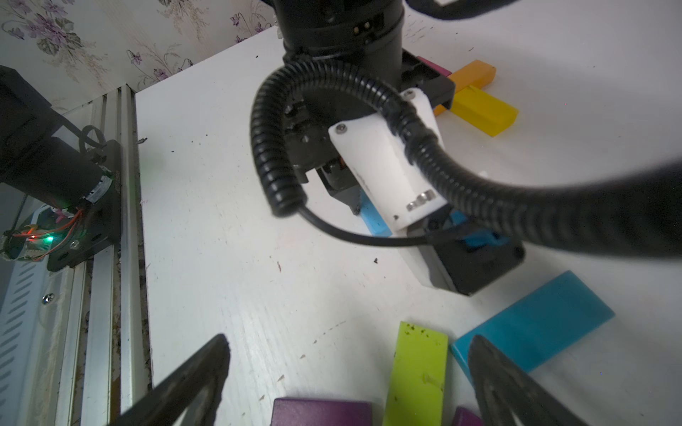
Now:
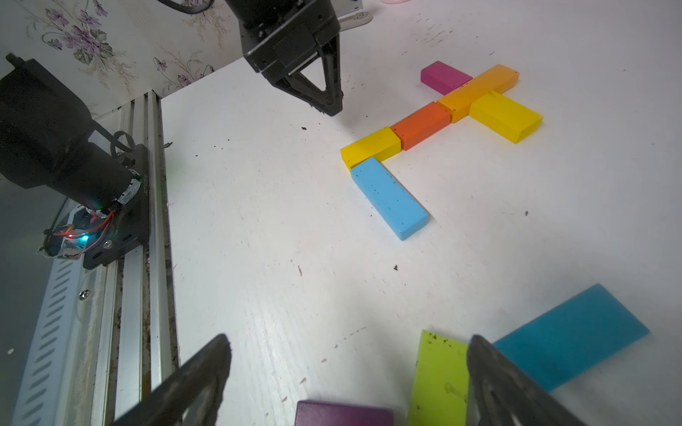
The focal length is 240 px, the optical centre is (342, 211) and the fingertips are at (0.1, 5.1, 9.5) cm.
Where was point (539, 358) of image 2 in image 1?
[514, 343]
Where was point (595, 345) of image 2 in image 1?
[566, 328]
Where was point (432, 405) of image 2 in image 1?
[409, 396]
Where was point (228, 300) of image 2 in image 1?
[205, 299]
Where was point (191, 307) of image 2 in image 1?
[165, 308]
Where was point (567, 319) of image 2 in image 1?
[540, 305]
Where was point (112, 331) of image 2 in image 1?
[79, 335]
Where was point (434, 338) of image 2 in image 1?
[412, 329]
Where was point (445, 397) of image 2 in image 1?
[423, 387]
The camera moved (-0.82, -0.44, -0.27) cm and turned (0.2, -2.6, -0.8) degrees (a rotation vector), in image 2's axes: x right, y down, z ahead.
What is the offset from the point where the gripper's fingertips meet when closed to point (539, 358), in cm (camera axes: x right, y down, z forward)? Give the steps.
Match in image 1: (514, 343)
Lens distortion: small
With the camera's turn undone = (514, 343) rotated by (-0.2, 2.6, 0.8) degrees = (529, 351)
Shift in x = 529 - 539 = -10 px
Pixels from centre = 529 - 342 = 187 px
Depth = (focal length · move right - pixels from centre · move ahead) / shift = (240 · (-0.82) - 187 · (-0.27)) / (-10) = (-196.8 - (-50.49)) / (-10) = -146.31 / (-10) = 14.6 cm
Right of the camera ≈ 12.1 cm
Down from the camera ≈ 8.4 cm
From the fingertips = (right, down, depth) - fingertips = (12.1, 8.4, 14.6) - (0.1, 5.1, 9.5) = (12.0, 3.3, 5.1) cm
Between the fingers? no
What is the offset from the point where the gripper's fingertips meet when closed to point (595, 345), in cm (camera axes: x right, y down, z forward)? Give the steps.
Match in image 1: (566, 328)
Lens distortion: small
With the camera's turn undone = (566, 328) rotated by (-0.2, 2.6, 0.8) degrees = (586, 338)
Shift in x = 586 - 595 = -9 px, too small to triangulate
Estimated depth ≈ 13.6 cm
Right of the camera ≈ 14.4 cm
Down from the camera ≈ 7.1 cm
From the fingertips = (right, down, depth) - fingertips = (14.4, 7.1, 13.6) - (0.1, 5.1, 9.5) = (14.3, 2.0, 4.1) cm
Between the fingers? no
